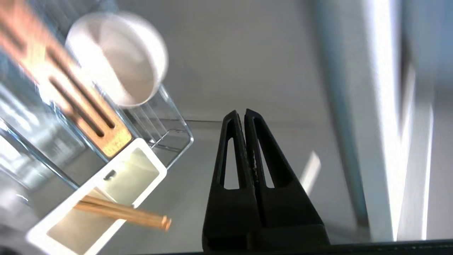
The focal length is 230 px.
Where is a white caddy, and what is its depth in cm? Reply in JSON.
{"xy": [155, 170], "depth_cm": 36.4}
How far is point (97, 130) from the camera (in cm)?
31.4
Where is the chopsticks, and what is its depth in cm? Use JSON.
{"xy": [124, 212], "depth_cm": 31.6}
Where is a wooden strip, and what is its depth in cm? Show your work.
Position in the image: (71, 89)
Opposite edges: (40, 91), (75, 62)
Apparent size = √((75 − 40)² + (91 − 62)²) = 45 px
True size ≈ 5.3 cm
Distance from the camera = focal length × true size / apparent size = 230 × 5.3 / 45 = 27.1 cm
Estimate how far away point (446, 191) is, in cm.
47.8
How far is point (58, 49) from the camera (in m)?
0.280
